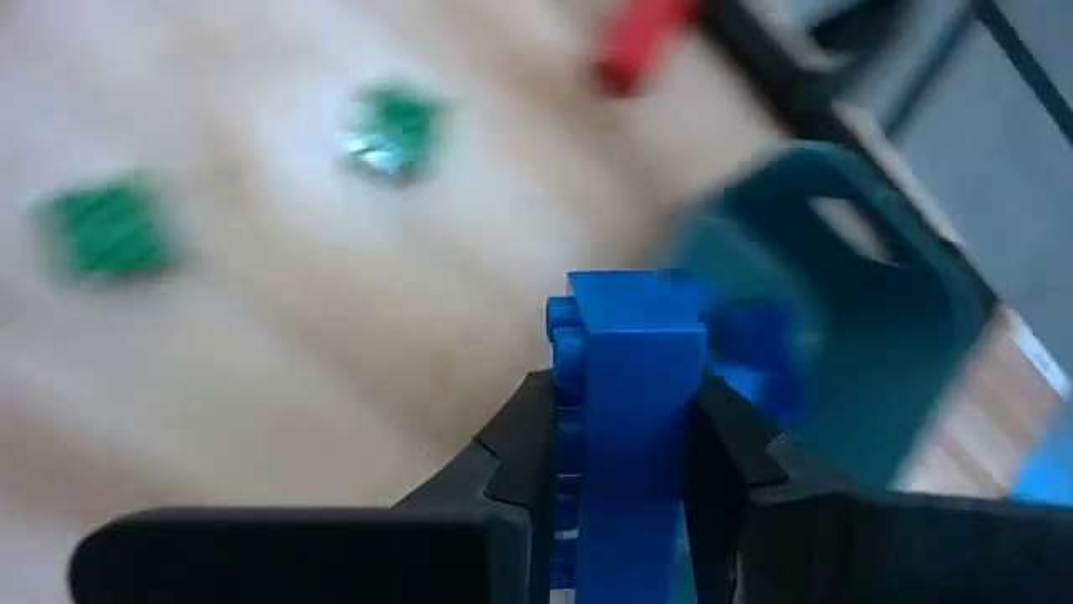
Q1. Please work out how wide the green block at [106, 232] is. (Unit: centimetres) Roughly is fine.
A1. 4 cm

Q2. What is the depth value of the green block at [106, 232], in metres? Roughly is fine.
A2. 0.19 m

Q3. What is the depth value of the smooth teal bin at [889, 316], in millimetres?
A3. 271 mm

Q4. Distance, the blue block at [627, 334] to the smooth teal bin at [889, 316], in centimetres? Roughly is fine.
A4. 25 cm

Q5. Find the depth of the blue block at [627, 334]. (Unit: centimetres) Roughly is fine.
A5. 9 cm

